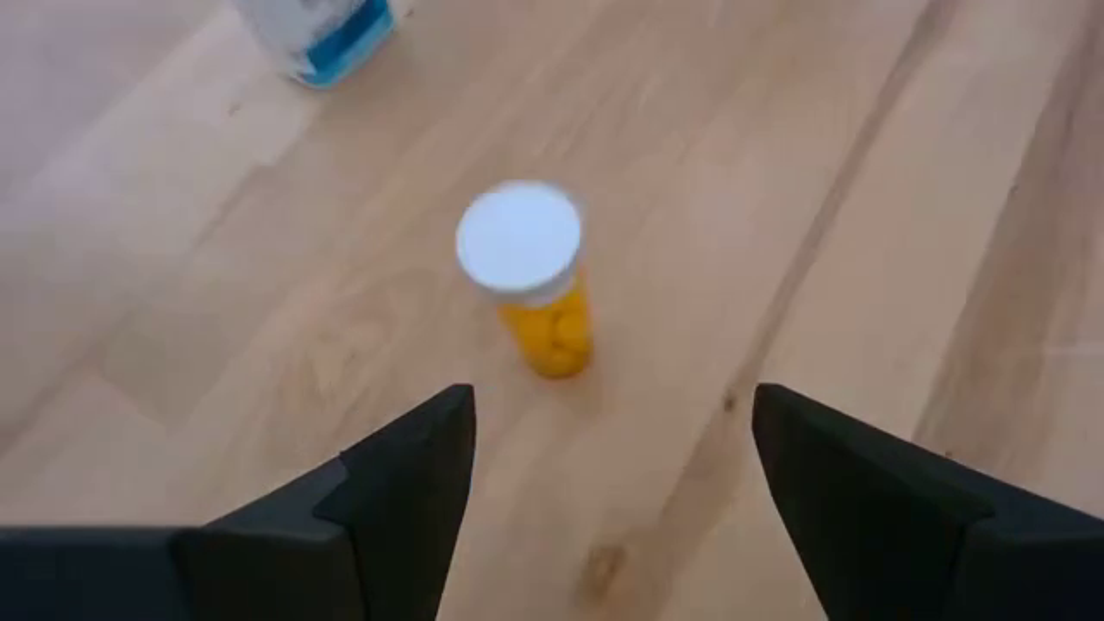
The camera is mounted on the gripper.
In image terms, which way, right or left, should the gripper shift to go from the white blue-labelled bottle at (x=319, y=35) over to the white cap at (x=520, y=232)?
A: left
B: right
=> B
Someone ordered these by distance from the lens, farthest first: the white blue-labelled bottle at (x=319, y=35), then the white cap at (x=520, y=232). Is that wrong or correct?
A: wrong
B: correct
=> B
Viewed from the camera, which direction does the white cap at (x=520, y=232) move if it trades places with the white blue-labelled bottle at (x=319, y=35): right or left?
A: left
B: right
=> A
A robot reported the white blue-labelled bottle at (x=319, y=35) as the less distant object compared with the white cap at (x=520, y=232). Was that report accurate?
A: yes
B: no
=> B
